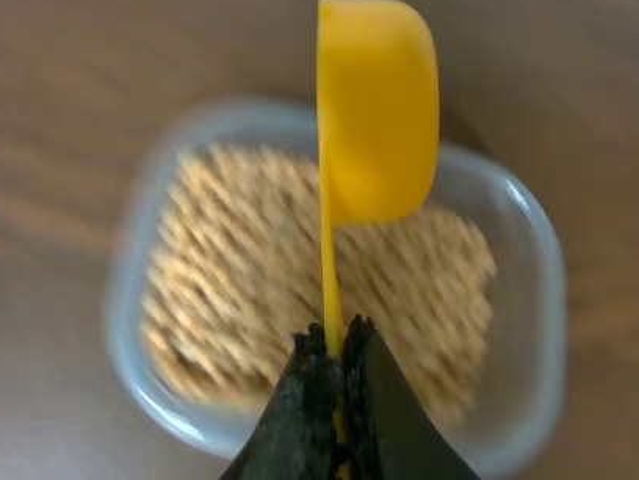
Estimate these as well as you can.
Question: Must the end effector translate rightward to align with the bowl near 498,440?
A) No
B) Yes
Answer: B) Yes

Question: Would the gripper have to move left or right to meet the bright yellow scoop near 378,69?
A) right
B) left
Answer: A) right

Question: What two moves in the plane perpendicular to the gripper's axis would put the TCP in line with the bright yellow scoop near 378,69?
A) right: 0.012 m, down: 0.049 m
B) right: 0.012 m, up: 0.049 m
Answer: B) right: 0.012 m, up: 0.049 m

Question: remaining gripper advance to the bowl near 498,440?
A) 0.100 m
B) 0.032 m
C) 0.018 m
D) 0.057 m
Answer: D) 0.057 m

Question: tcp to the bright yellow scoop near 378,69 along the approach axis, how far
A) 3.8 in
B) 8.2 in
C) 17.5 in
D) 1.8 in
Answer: D) 1.8 in

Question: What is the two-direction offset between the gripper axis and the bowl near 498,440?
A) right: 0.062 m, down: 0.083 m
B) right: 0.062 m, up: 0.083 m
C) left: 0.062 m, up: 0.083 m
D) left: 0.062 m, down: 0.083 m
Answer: A) right: 0.062 m, down: 0.083 m

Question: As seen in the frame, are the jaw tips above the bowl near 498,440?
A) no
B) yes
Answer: B) yes

